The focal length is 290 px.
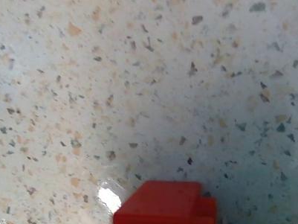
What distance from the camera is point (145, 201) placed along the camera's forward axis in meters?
0.08

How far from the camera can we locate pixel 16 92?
0.11 metres

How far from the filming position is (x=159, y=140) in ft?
0.32

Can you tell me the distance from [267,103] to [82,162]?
0.220 feet

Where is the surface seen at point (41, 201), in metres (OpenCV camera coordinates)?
(-0.041, 0.034, 0.112)

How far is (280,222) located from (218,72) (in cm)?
5.2

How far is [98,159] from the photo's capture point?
0.10 meters

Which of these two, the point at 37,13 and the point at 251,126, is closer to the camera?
the point at 251,126

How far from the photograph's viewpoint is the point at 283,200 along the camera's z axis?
0.285ft

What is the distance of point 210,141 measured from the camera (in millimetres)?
93

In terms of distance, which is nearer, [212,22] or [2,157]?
[212,22]

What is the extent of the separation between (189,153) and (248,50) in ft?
0.12

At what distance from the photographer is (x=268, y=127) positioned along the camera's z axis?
0.09 meters

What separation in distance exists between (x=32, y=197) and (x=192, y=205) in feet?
0.23

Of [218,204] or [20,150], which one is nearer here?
[218,204]

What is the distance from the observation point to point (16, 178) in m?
0.12

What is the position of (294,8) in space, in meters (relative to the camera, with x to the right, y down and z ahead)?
(0.043, -0.031, 0.085)

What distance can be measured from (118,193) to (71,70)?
0.152ft

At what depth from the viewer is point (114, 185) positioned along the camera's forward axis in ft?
0.34

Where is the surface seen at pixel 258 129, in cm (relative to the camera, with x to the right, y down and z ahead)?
(3.4, 0.5, 8.9)

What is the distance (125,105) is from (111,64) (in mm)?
15
